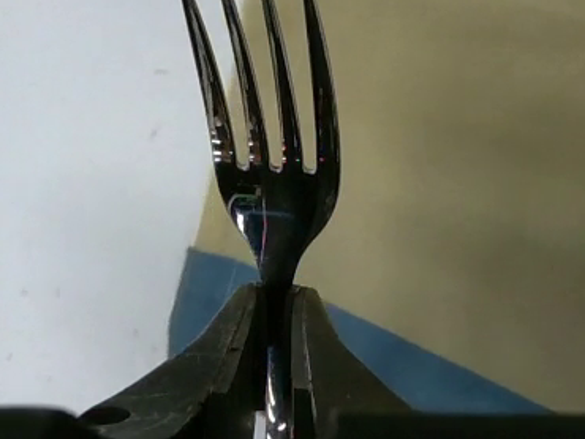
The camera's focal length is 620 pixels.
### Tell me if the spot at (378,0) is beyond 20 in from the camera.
No.

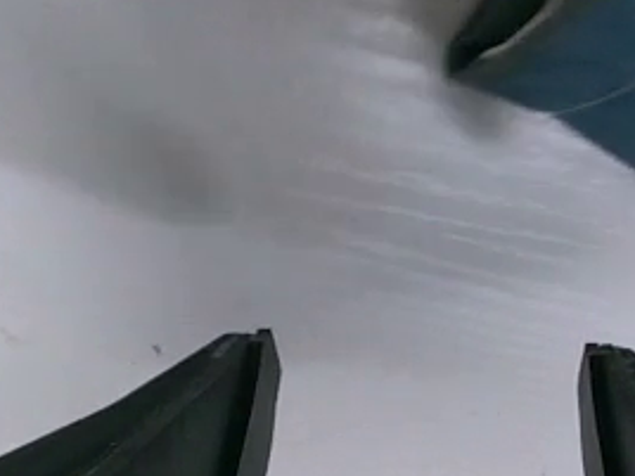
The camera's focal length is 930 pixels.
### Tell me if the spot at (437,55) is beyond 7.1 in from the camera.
No.

